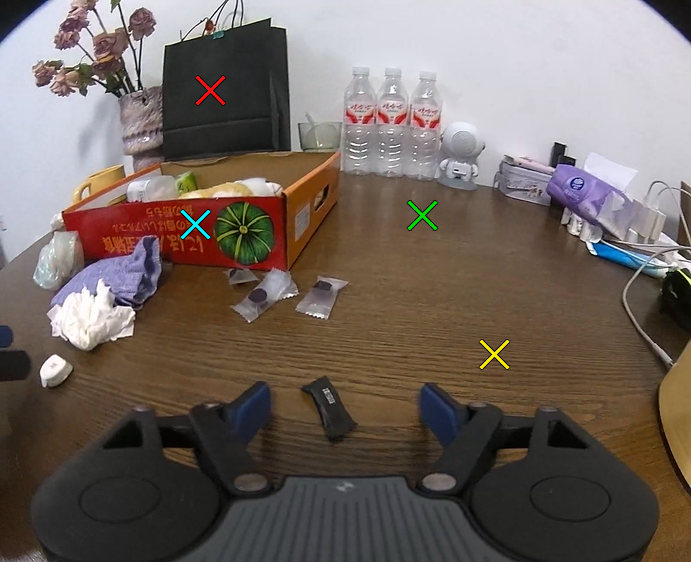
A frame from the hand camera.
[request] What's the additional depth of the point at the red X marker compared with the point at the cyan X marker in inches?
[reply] about 8.0 inches
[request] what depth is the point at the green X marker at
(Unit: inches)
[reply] about 16.3 inches
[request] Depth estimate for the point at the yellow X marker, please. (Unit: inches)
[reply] about 8.0 inches
